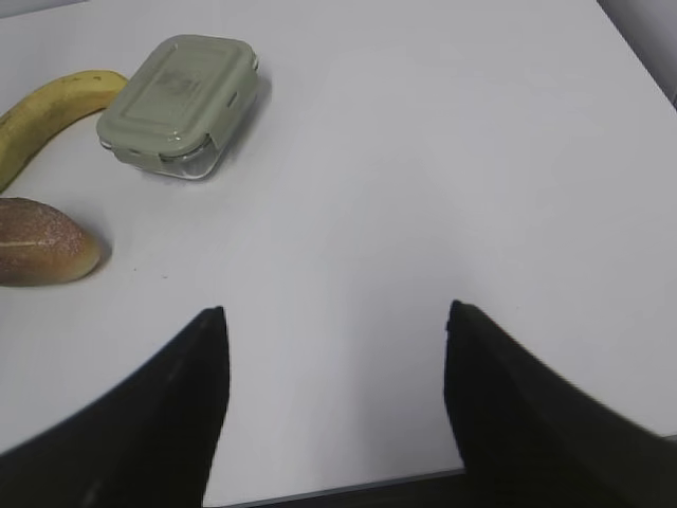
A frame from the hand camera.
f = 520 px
For a 21 centimetres opening, is the lunch box narrow enough?
Yes
what is distance of the lunch box to the camera
42.9 centimetres
